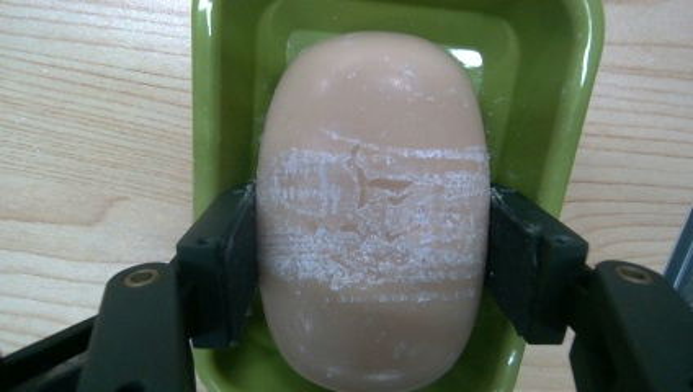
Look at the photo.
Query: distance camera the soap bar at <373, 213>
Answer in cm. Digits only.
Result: 7.2
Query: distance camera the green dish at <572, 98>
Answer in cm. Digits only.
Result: 8.7
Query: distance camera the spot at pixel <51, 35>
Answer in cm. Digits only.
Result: 11.5
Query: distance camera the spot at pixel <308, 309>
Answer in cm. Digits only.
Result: 7.6
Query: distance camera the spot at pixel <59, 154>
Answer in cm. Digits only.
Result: 12.4
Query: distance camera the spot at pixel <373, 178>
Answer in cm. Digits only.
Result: 7.0
